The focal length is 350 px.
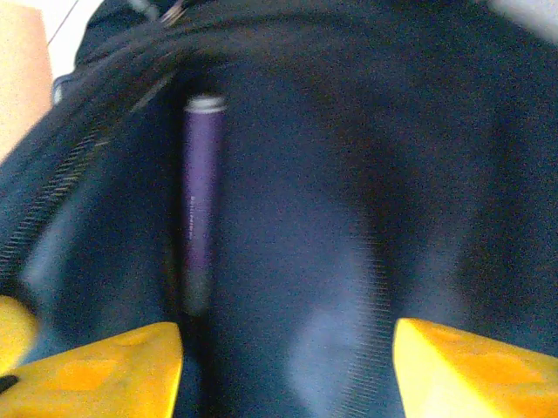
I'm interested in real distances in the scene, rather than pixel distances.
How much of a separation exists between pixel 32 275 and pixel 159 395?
5.3 centimetres

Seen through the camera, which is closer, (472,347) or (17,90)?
(472,347)

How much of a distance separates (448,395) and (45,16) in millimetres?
718

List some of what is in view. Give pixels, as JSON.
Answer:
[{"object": "purple pen", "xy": [200, 208]}]

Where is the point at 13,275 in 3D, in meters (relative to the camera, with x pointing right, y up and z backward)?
(-0.073, -0.017, -0.094)

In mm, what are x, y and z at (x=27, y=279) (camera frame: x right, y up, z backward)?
(-72, -19, -97)

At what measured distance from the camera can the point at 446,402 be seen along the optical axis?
66 mm

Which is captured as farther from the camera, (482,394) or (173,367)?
(173,367)

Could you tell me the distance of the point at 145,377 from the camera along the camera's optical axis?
72mm

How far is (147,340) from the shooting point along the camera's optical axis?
79mm

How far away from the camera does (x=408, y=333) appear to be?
3.29 inches

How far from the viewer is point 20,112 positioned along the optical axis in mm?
585

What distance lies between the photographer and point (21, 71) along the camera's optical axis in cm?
59.0

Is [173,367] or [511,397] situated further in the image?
[173,367]

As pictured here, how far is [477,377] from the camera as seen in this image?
0.204 ft

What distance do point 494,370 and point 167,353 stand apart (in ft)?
0.238

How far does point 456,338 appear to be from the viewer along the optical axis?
7.6cm
